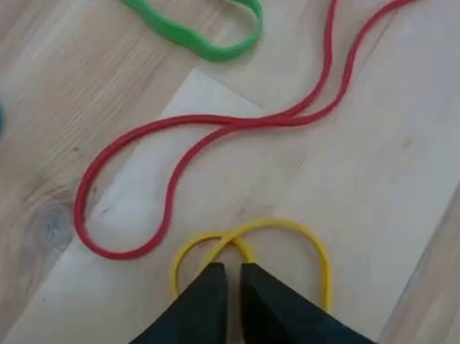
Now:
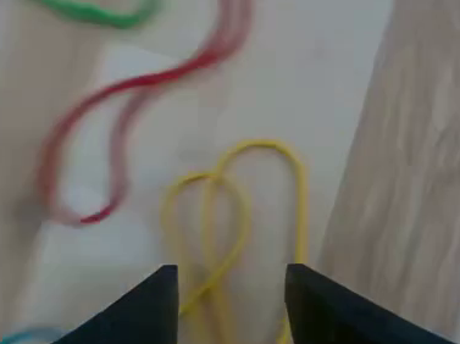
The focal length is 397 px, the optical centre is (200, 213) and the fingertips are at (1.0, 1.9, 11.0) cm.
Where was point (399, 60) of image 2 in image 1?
out of view
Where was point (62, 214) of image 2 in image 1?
[89, 241]
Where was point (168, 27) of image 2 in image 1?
[260, 73]
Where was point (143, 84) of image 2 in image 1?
[218, 124]
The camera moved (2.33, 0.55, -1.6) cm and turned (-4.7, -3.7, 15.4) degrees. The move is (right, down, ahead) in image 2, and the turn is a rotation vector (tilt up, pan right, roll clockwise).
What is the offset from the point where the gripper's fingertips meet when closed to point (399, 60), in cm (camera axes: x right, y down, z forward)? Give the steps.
In image 1: out of view, so can't triangulate
Depth ≈ 12.7 cm
Right of the camera ≈ 6.5 cm
Down from the camera ≈ -5.0 cm
Offset = (right, down, depth) - fingertips = (6.5, -5.0, 12.7) - (1.0, 1.9, 11.0) = (5.5, -6.9, 1.7) cm
Between the fingers? no
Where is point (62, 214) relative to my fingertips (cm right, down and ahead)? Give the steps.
In image 1: (89, 241)
Lens distortion: small
Without the rotation = (89, 241) rotated by (4.7, 3.7, -15.4) degrees = (123, 233)
Parallax in x = 123 - 62 = 61 px
Pixels from centre = 123 - 200 = -77 px
Depth = (focal length × move right - pixels from centre × move ahead) / parallax = (397 × 2.33 - (-77) × (-1.6)) / 61 = (925.01 - 123.2) / 61 = 801.81 / 61 = 13.1 cm
Right of the camera = (x - centre x) × depth / focal length = (62 - 200) × 13.1 / 397 = -4.6 cm
Down from the camera = (y - centre y) × depth / focal length = (214 - 213) × 13.1 / 397 = 0.0 cm
Offset = (right, down, depth) - fingertips = (-4.6, 0.0, 13.1) - (1.0, 1.9, 11.0) = (-5.6, -1.9, 2.1) cm
Between the fingers? no
